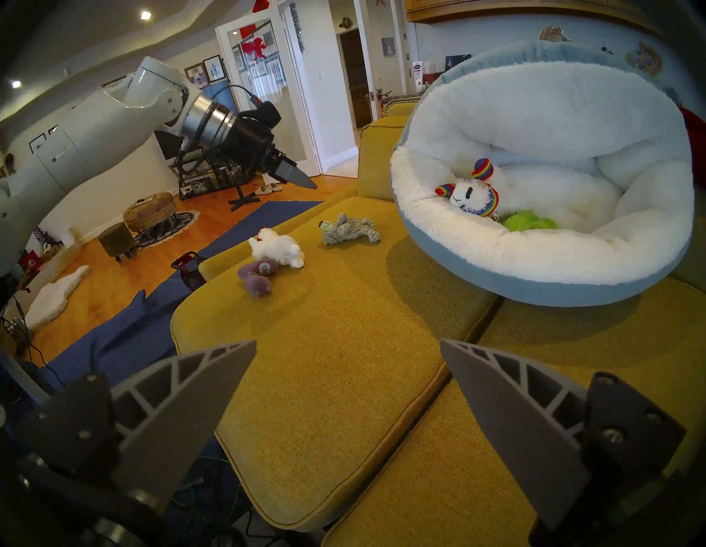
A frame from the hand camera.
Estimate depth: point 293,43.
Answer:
268.1 centimeters.
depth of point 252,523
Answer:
62.8 centimeters.
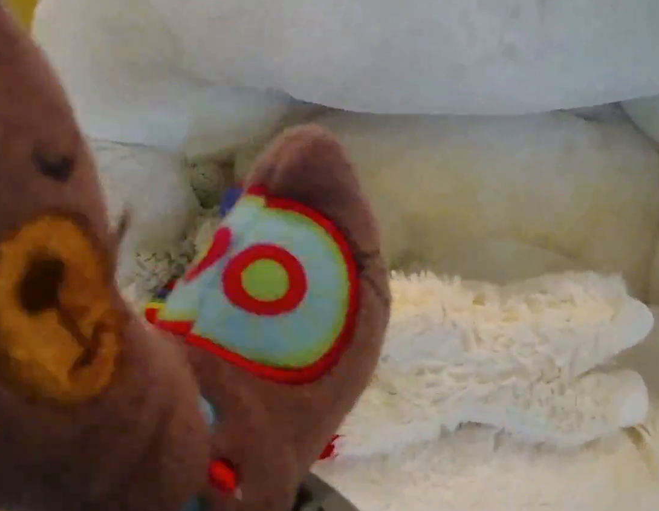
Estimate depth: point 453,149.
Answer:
39.7 centimeters.
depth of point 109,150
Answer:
33.0 centimeters.
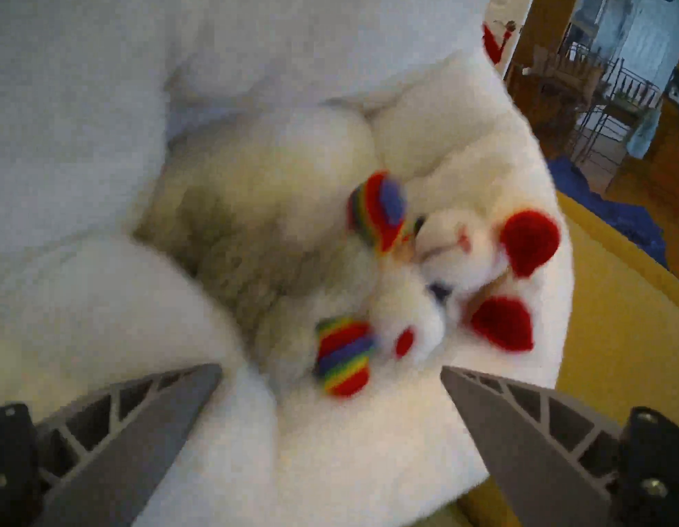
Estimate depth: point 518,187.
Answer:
29.5 centimeters.
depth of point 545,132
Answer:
327.9 centimeters.
